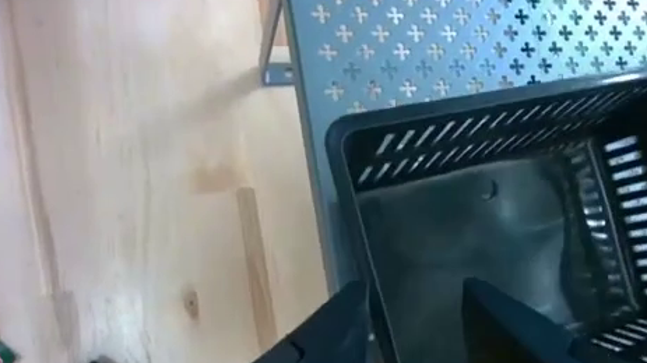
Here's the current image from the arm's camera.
Quick one: depth of the basket at x=552, y=217? Roughly is fine.

21 centimeters

State the lateral offset of the basket at x=552, y=217 with respect to the gripper tips. Roughly is fine.

right by 7 centimeters

